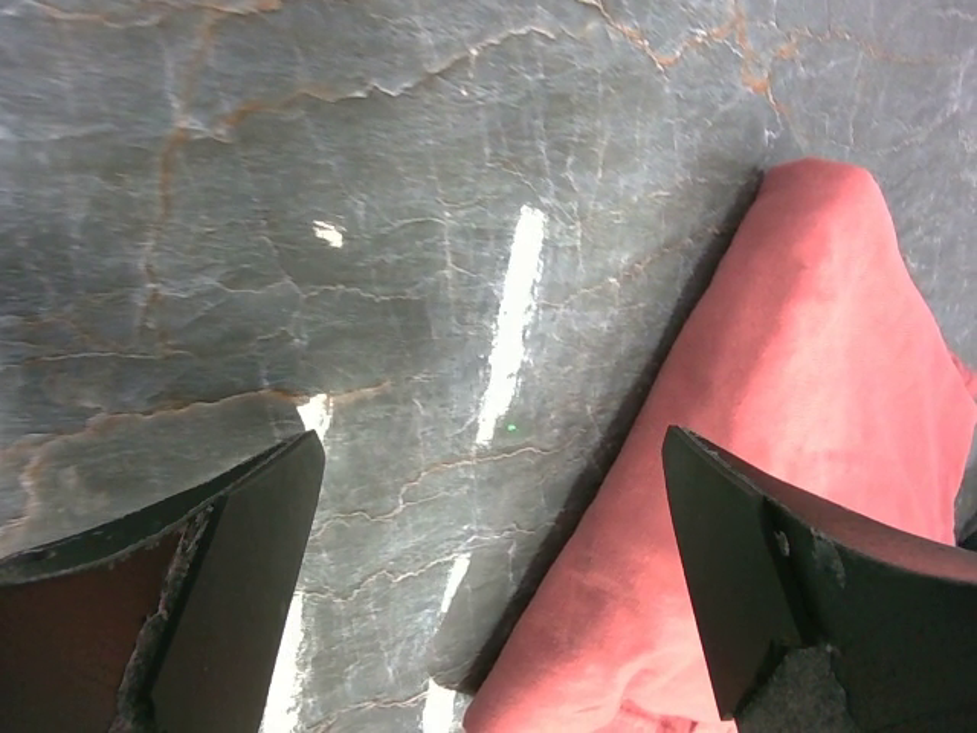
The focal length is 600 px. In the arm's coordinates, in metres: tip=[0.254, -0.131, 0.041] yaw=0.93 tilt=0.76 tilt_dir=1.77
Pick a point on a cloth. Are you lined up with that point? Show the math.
Cloth: at (812, 365)
Going straight down, the gripper lands at: (429, 400)
Offset right in the image ~ 0.124 m
Offset up in the image ~ 0.000 m
Image right, in the arm's axes = (cos(yaw), sin(yaw)) = (cos(0.93), sin(0.93)) = (0.598, 0.802)
Image up, in the arm's axes = (-sin(yaw), cos(yaw)) = (-0.802, 0.598)
Move = offset right * image right + offset up * image up = 0.124 * (0.598, 0.802) + 0.000 * (-0.802, 0.598) = (0.074, 0.099) m
Target = tip + move = (0.254, -0.131) + (0.074, 0.099) = (0.328, -0.032) m
Distance to move = sqrt(0.074**2 + 0.099**2) = 0.124 m
Lined up (within 0.02 m)? 0.124 >= 0.02, so no
